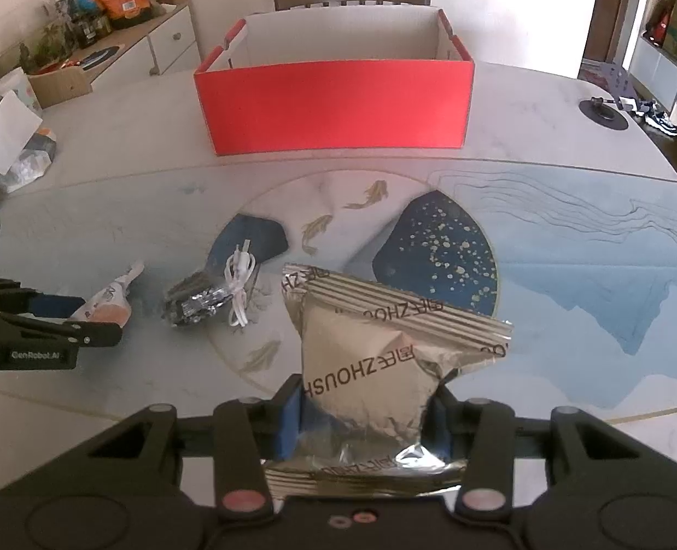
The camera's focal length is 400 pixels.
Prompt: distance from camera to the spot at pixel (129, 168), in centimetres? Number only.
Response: 45.7

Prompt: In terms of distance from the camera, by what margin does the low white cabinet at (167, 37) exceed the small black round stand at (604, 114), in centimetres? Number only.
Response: 46.7

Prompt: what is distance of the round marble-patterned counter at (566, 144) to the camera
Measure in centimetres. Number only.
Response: 43.0

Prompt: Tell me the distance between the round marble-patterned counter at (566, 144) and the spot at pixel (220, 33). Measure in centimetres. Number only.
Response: 117.1

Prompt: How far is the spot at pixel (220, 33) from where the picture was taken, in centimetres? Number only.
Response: 114.1

